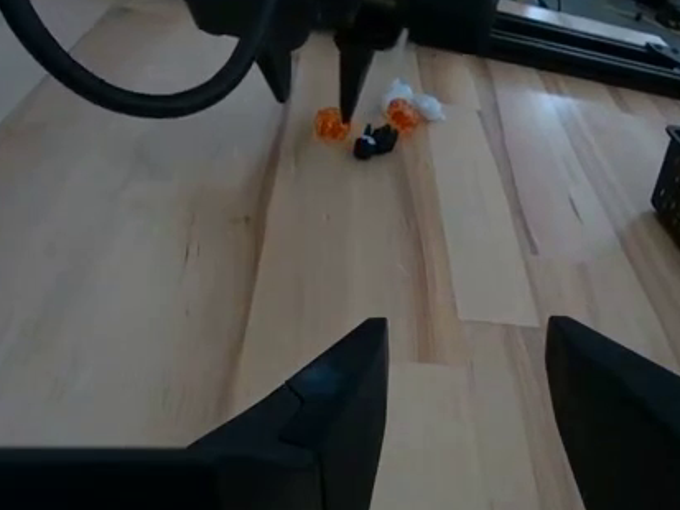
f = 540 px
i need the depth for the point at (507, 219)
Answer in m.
0.302 m.
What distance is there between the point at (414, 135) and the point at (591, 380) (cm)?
Straight line: 29.1 cm.
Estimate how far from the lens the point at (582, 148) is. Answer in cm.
Maybe 37.8 cm.
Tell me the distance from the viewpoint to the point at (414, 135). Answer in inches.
Approximately 13.8 in.
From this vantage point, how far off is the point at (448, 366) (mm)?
224 mm or so.
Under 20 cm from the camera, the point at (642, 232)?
No
